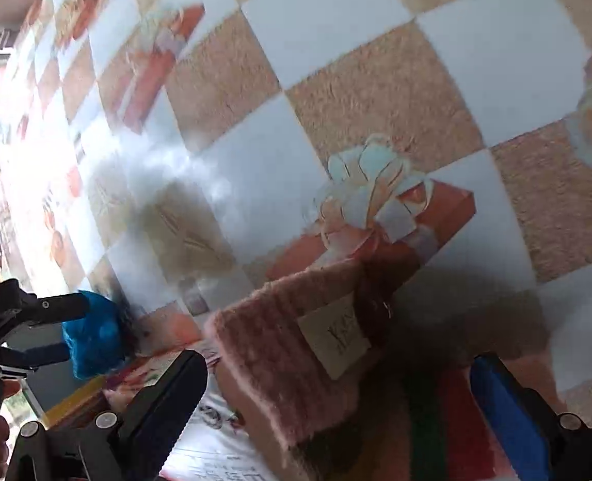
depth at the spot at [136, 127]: 18.3 cm.
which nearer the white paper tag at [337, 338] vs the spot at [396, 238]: The white paper tag at [337, 338].
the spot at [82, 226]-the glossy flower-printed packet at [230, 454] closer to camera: The glossy flower-printed packet at [230, 454].
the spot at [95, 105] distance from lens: 20.1 cm.
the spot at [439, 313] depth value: 12.7 cm.
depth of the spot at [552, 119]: 8.7 cm.
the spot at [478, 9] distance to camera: 8.8 cm.
